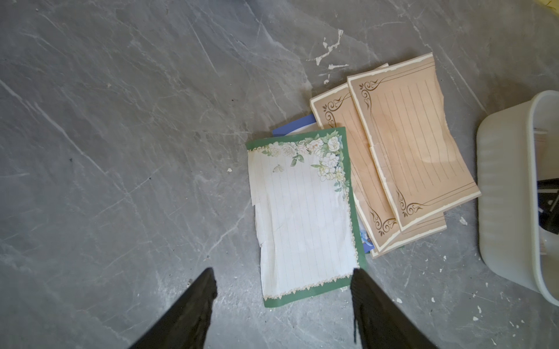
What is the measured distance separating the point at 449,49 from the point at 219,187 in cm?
38.4

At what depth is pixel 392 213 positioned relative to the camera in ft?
0.786

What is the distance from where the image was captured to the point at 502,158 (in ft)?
0.856

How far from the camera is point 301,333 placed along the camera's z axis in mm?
216

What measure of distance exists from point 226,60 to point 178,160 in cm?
11.4

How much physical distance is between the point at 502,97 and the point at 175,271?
0.521 meters

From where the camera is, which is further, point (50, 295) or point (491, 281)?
point (491, 281)

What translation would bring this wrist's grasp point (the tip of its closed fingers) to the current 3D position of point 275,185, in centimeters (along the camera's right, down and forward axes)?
(-0.6, -3.4, 12.3)

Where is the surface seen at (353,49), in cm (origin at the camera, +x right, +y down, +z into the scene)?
(9.6, -14.7, 25.6)

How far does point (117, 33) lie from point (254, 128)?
15.9 cm

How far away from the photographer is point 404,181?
0.801 ft

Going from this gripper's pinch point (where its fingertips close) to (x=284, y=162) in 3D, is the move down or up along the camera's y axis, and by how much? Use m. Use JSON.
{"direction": "up", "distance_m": 0.058}

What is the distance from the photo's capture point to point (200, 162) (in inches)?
8.02

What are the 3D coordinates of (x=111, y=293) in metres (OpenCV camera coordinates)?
(-0.156, 0.107, 0.179)

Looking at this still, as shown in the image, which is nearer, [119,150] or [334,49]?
[119,150]

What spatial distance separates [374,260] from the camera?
24.4 cm

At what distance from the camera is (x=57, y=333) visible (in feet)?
0.552

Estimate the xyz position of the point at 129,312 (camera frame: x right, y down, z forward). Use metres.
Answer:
(-0.141, 0.125, 0.181)

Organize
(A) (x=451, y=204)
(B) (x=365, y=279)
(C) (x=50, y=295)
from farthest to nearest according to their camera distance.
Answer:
(A) (x=451, y=204) → (C) (x=50, y=295) → (B) (x=365, y=279)

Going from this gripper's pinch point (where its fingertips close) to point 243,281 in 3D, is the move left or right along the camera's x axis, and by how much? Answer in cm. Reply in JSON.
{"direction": "left", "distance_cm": 4.0}

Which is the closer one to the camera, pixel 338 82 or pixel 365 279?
pixel 365 279

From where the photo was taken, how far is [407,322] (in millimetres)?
62

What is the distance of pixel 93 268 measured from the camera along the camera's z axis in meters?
0.177

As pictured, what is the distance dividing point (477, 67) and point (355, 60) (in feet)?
0.720

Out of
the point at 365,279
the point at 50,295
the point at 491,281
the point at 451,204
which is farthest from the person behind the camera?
the point at 491,281

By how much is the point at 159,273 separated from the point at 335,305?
0.636 feet

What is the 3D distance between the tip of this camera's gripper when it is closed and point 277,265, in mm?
127
